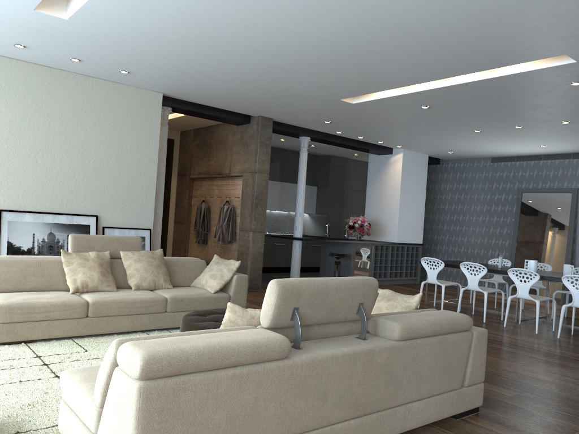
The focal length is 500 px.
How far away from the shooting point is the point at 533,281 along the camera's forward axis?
6627 millimetres

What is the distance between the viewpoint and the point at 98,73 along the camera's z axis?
6.55 meters

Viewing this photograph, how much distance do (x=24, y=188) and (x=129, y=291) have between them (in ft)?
7.39

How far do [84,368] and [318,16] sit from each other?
3.25 metres

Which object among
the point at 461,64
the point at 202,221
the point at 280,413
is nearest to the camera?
the point at 280,413

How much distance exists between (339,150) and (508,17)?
7.82 metres

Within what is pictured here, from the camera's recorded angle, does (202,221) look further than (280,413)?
Yes

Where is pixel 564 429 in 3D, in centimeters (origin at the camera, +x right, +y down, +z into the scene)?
(181, 140, 331)

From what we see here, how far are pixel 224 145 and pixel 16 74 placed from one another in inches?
153

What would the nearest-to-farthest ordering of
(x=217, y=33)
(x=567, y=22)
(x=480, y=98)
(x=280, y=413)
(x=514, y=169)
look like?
(x=280, y=413)
(x=567, y=22)
(x=217, y=33)
(x=480, y=98)
(x=514, y=169)

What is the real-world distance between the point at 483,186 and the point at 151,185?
25.0 feet

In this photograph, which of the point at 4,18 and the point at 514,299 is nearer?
the point at 4,18

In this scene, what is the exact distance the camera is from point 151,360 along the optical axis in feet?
6.37

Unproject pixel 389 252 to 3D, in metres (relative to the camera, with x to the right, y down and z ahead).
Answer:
(2.18, 0.78, 10.91)

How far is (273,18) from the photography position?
4.36 metres

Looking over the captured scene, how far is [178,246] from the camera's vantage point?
10.5m

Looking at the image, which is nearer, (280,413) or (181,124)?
(280,413)

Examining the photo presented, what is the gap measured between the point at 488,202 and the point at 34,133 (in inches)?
362

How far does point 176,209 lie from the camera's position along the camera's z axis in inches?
422

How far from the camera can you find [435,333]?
3118 mm

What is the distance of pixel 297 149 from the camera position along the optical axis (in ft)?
40.1

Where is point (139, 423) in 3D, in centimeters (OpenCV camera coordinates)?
(-57, 79, 192)

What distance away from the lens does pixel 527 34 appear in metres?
4.32
